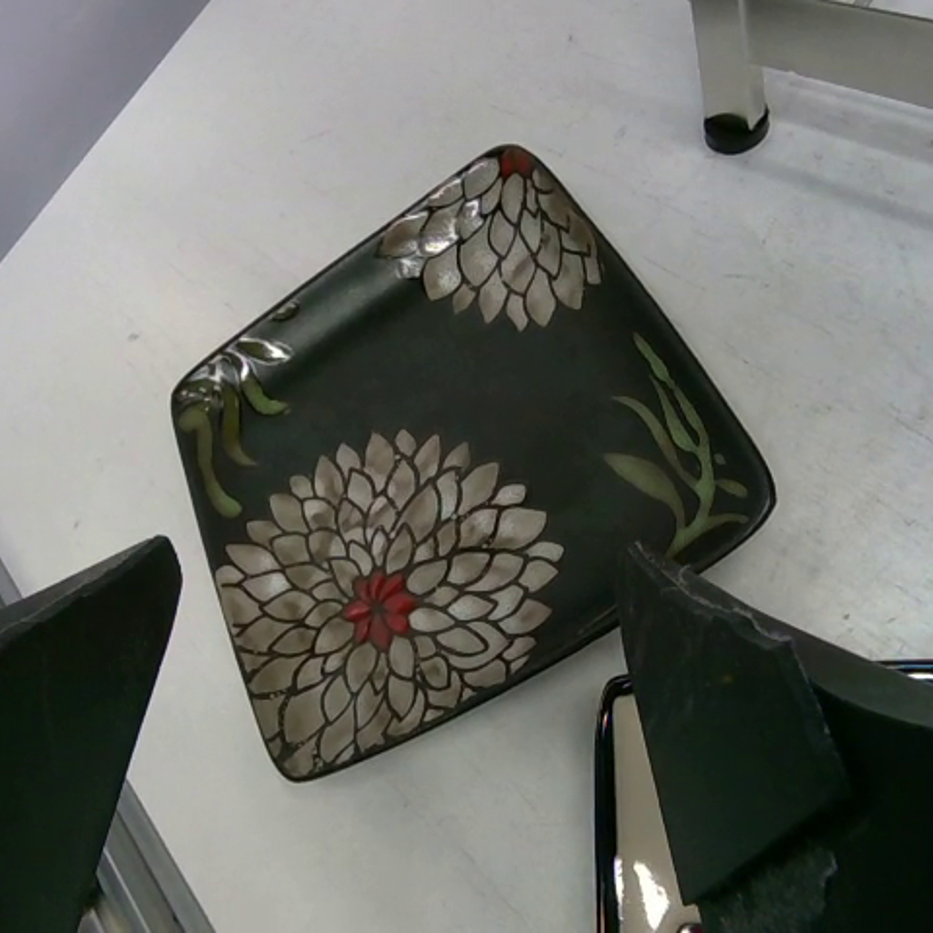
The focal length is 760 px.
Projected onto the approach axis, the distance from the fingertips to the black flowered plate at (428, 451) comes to 11.6 centimeters.
